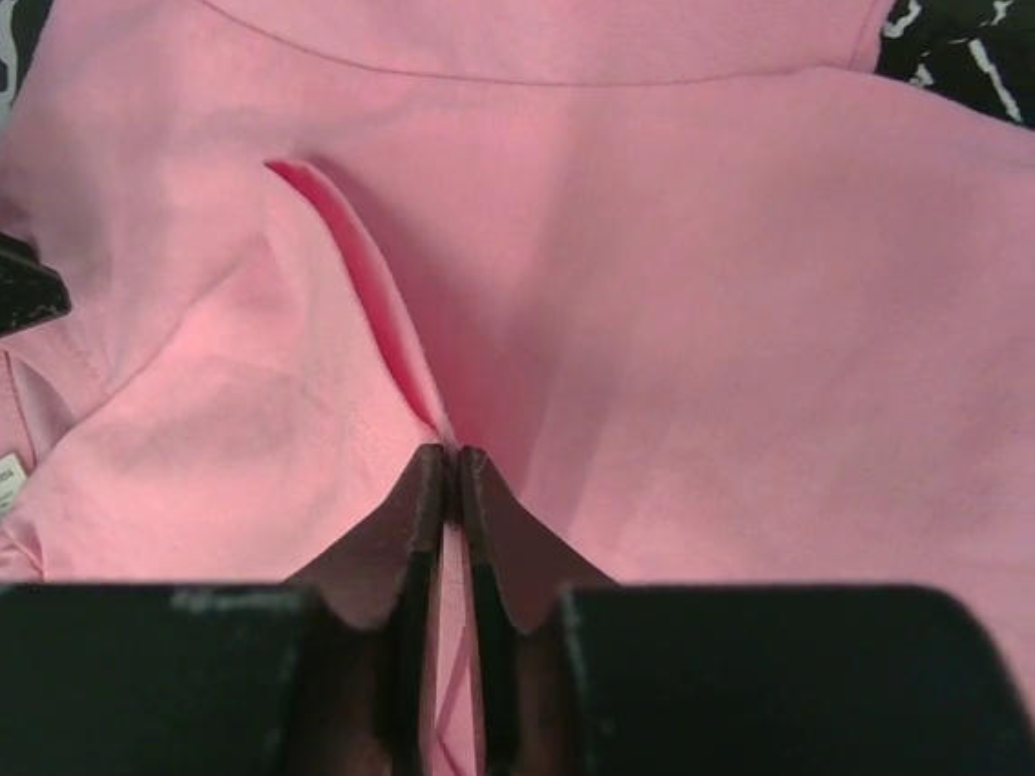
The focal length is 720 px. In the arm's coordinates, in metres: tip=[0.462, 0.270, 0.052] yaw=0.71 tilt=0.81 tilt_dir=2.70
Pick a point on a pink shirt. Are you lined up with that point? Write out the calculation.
Pink shirt: pixel (579, 203)
Going straight down, the gripper lands at: (504, 430)
Gap right in the picture: about 0.019 m
Gap up in the picture: about 0.055 m
Picture right, in the arm's axes = (cos(yaw), sin(yaw)) = (cos(0.71), sin(0.71)) = (0.758, 0.652)
Picture up, in the arm's axes = (-sin(yaw), cos(yaw)) = (-0.652, 0.758)
Move = gap right * picture right + gap up * picture up = 0.019 * (0.758, 0.652) + 0.055 * (-0.652, 0.758) = (-0.021, 0.054) m
New position = tip + move = (0.462, 0.270) + (-0.021, 0.054) = (0.441, 0.324) m
Length of the move = sqrt((-0.021)^2 + 0.054^2) = 0.058 m
Lined up (within 0.02 m)? 0.058 >= 0.02, so no
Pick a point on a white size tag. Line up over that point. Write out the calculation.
White size tag: pixel (2, 481)
Going straight down, the gripper lands at: (504, 430)
Gap right in the picture: about -0.195 m
Gap up in the picture: about -0.035 m
Picture right, in the arm's axes = (cos(yaw), sin(yaw)) = (cos(0.71), sin(0.71)) = (0.758, 0.652)
Picture up, in the arm's axes = (-sin(yaw), cos(yaw)) = (-0.652, 0.758)
Move = gap right * picture right + gap up * picture up = -0.195 * (0.758, 0.652) + (-0.035) * (-0.652, 0.758) = (-0.125, -0.154) m
New position = tip + move = (0.462, 0.270) + (-0.125, -0.154) = (0.337, 0.116) m
Length of the move = sqrt((-0.125)^2 + (-0.154)^2) = 0.198 m
Lined up before the move (within 0.02 m)? 0.198 >= 0.02, so no
